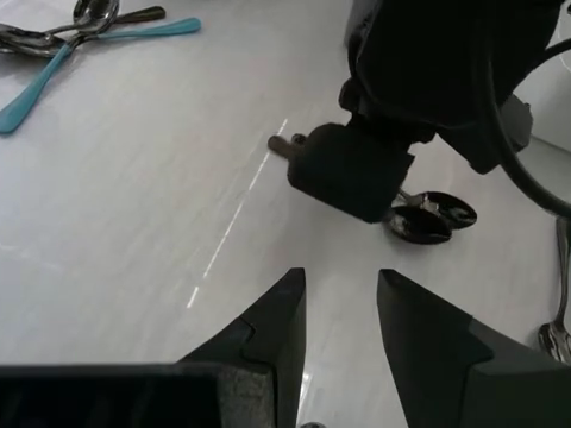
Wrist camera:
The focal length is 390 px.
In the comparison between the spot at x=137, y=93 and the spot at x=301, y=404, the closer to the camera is the spot at x=301, y=404.
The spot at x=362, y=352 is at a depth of 264 mm.
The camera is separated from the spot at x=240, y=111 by 350 mm.
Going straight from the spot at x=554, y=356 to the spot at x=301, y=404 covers 196 mm.
